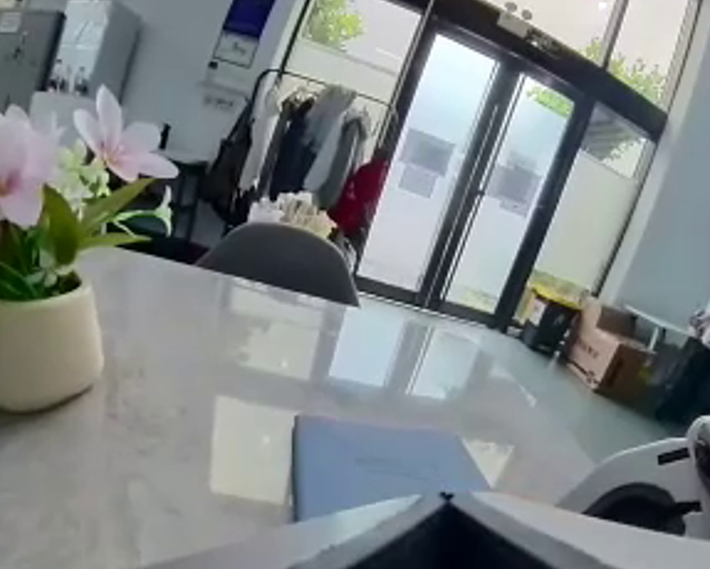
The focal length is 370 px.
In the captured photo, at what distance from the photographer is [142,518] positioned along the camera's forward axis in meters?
0.18

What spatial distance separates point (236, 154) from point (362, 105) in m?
0.99

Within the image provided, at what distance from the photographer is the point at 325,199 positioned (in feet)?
8.61

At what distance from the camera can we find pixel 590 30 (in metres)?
2.75

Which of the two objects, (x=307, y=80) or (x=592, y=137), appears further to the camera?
(x=592, y=137)

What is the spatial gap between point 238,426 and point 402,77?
325.8cm

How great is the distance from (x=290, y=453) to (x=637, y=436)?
2.88 meters

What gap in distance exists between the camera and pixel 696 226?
9.354ft

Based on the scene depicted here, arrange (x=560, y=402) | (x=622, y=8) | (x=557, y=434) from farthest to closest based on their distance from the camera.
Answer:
1. (x=622, y=8)
2. (x=560, y=402)
3. (x=557, y=434)

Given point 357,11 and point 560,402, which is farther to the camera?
point 357,11

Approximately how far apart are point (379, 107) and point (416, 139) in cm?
42.4

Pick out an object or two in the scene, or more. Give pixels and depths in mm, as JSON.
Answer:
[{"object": "blue wall sign", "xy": [253, 8], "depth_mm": 2525}]

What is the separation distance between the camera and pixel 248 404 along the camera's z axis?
0.31 m

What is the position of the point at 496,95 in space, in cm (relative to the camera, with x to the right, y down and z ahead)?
(117.6, -170.4, 296.9)

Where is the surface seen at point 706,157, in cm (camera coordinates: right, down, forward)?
(348.5, -141.7, 269.4)

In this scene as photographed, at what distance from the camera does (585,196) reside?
313.8 centimetres

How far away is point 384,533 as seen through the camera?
75 millimetres

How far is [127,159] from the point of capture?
0.696ft
